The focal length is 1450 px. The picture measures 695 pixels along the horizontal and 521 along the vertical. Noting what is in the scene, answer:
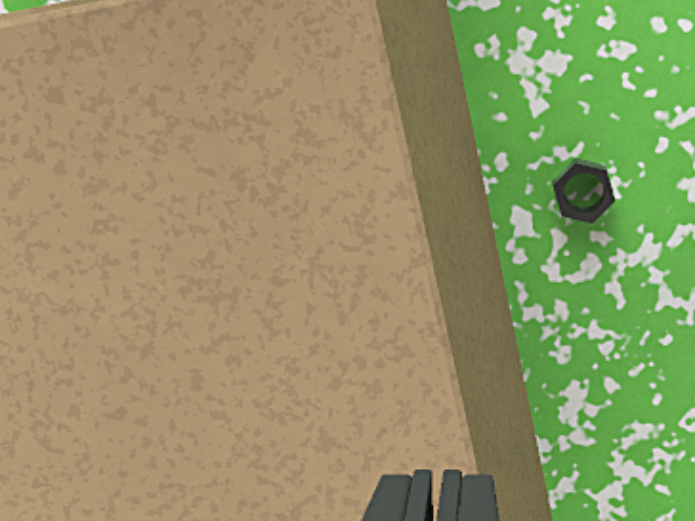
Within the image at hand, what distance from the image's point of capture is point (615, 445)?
262 mm

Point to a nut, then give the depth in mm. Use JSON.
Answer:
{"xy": [590, 210], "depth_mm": 248}

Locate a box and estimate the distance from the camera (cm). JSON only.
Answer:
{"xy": [104, 363], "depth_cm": 17.7}

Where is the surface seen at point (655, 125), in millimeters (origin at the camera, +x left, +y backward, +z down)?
(-53, -247, -24)

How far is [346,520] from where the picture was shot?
0.177 meters

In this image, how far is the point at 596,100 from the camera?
0.247 metres

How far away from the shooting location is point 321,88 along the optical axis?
16.5 cm

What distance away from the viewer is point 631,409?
0.260 metres

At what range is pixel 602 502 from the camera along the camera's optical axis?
26.5 cm

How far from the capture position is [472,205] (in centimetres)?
22.6

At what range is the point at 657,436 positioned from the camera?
261mm
